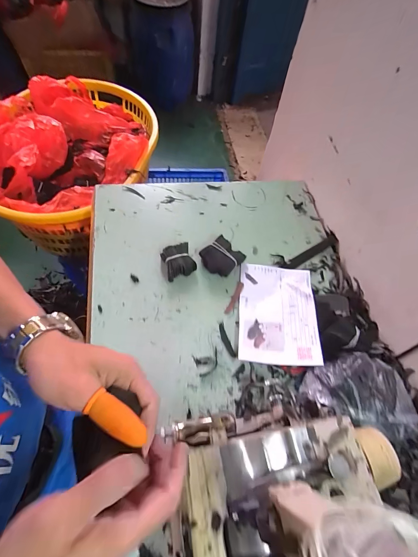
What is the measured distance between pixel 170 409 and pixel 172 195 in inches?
18.24

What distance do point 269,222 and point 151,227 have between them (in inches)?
11.02

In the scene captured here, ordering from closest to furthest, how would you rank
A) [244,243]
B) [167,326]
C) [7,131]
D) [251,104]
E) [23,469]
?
[23,469]
[167,326]
[244,243]
[7,131]
[251,104]

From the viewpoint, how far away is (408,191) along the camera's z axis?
547 mm

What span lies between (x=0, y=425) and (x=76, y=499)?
0.342 feet

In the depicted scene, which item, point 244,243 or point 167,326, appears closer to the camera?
point 167,326

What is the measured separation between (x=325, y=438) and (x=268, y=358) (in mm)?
173

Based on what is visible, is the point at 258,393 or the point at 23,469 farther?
the point at 258,393

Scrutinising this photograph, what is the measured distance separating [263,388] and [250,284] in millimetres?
202

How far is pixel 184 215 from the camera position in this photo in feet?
2.137

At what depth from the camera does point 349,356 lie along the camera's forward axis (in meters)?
0.468

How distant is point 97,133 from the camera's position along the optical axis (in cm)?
88.6

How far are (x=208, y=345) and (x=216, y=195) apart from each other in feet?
1.205

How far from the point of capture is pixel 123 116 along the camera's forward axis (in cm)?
91.7

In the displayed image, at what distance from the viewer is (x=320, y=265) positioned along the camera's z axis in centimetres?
62.6

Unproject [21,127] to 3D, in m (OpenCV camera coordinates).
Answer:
(-0.514, -0.415, 0.765)

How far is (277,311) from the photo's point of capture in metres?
0.554

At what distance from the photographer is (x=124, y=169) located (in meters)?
0.772

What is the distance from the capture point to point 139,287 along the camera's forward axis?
55.5 centimetres

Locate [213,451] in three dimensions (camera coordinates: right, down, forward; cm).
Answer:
(0.5, 19.9, 32.2)

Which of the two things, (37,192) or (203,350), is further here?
(37,192)

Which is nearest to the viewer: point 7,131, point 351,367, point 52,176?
point 351,367

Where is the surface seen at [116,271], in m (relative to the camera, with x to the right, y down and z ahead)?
(-0.188, -0.015, 0.565)
